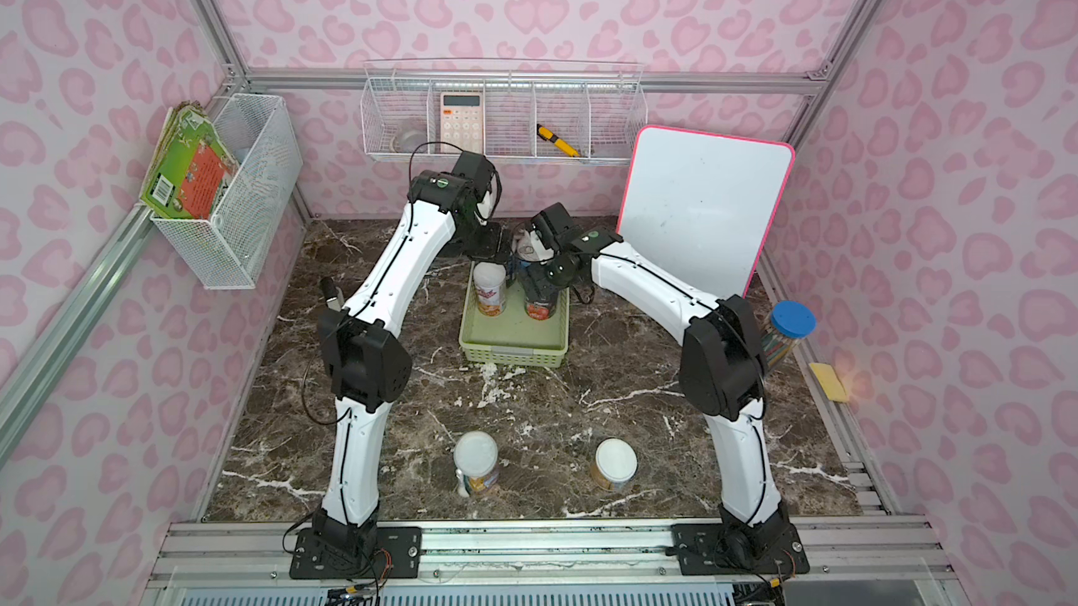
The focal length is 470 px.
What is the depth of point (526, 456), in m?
0.847
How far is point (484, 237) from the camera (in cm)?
79.5
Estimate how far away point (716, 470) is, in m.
0.831
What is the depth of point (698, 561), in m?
0.734
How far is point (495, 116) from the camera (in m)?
1.023
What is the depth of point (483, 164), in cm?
73.0
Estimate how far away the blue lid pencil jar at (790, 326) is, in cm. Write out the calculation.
Actual size ≈ 8.8 cm
Opposite edges: (778, 348), (801, 303)
Apparent size = sqrt((801 - 778)^2 + (348 - 303)^2) = 51 px
Depth = focal length * actual size / apparent size = 470 * 8.8 / 51 = 81.1 cm
